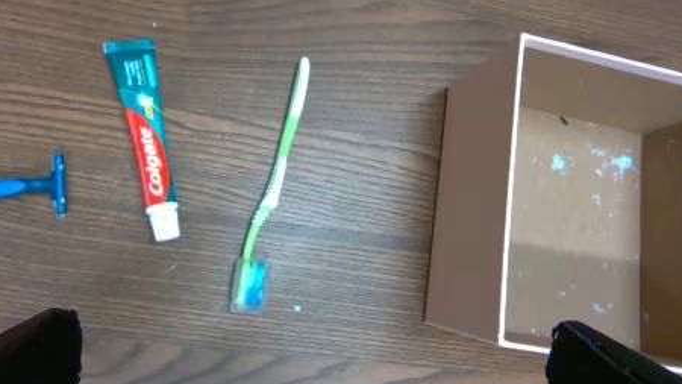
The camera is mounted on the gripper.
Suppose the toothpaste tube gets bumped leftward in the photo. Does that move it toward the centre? No
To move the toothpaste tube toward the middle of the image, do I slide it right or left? Right
